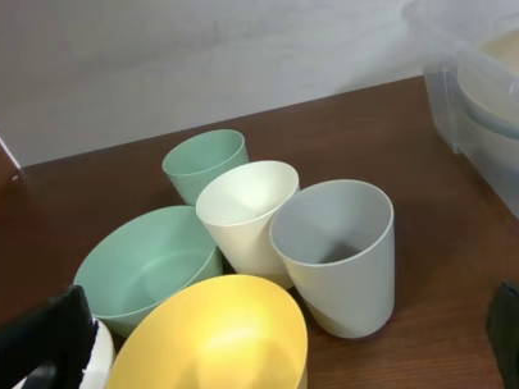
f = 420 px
**Question:** Give the distance from the end effector fingertips to the blue-green cup near column 212, row 152.
**Answer:** About 328 mm.

**Question:** Identify whether the bowl near column 221, row 339 is left or right of the gripper in the image.
**Answer:** Going by the photo, left.

**Question:** Tell me how much farther the gripper must advance to line up with the bowl near column 221, row 339.
**Answer:** About 134 mm, forward only.

